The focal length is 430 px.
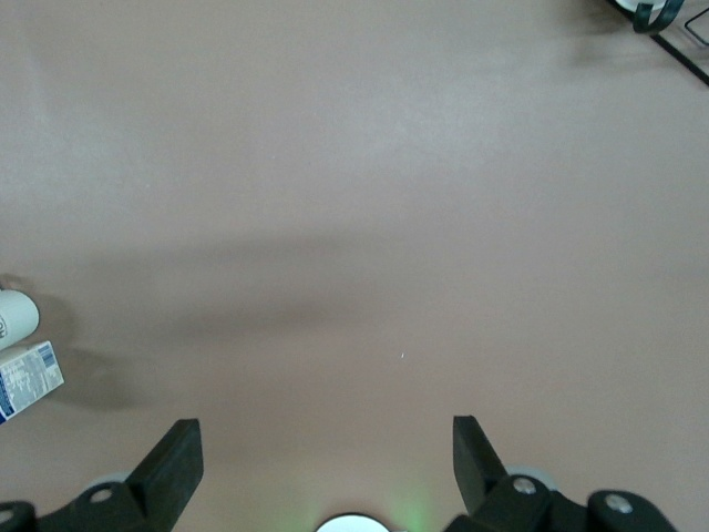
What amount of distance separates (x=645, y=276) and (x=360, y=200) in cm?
42.7

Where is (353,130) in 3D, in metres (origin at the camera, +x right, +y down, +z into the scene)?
(-0.005, -0.186, 0.581)

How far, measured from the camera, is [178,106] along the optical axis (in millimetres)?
579

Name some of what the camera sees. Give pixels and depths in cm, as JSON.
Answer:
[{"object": "cup", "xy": [14, 316], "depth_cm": 59.8}, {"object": "milk", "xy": [28, 382], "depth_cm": 60.9}]

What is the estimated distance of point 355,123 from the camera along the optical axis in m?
0.579

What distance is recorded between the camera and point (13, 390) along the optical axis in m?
0.585

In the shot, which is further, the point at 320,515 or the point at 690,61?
the point at 320,515

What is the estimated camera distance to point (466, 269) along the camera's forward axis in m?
0.621

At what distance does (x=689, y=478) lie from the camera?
689 mm

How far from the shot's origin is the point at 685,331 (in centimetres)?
63.4

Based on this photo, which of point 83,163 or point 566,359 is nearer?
point 83,163

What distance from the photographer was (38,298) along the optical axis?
0.645 metres

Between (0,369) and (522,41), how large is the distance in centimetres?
81.6

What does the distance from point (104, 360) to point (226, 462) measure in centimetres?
25.5

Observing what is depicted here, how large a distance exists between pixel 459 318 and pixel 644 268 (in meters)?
0.274

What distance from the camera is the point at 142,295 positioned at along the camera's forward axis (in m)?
0.641

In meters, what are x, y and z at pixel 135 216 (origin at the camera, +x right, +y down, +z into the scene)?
(-0.319, -0.074, 0.614)

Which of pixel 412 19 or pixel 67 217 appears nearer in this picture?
pixel 412 19
